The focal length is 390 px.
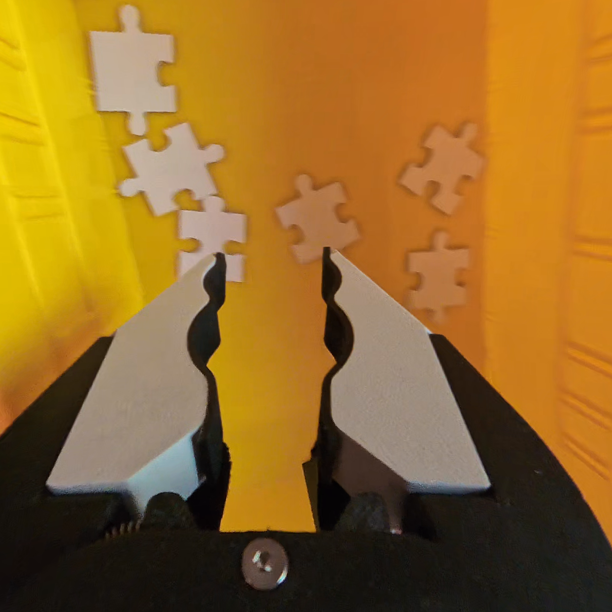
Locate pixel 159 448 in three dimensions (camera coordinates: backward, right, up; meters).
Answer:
(-0.067, -0.026, -0.024)

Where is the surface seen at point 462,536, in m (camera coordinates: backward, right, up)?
(-0.060, 0.022, -0.033)

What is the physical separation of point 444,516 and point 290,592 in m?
0.026

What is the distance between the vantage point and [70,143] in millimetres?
139

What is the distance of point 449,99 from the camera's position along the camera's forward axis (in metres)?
0.189

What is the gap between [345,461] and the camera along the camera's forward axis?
0.073 metres

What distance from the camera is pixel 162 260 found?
0.189 meters

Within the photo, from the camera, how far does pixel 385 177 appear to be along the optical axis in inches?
7.70

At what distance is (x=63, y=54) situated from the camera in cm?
14.0

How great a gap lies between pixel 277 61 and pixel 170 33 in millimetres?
47

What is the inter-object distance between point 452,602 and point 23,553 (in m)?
0.057

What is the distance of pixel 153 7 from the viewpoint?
0.156m

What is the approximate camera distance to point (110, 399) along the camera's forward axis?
76mm

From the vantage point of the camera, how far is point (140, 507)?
0.064m

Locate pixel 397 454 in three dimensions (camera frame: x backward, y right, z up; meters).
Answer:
(-0.070, 0.015, -0.025)
